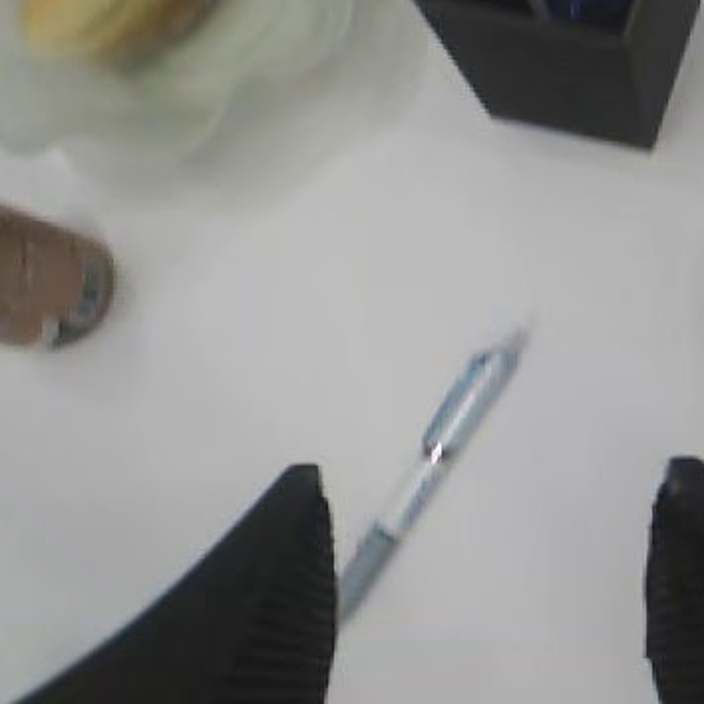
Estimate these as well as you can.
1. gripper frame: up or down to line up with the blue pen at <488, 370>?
Down.
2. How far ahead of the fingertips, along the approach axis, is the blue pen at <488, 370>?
About 236 mm.
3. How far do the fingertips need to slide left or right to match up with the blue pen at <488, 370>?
Right 5 mm.
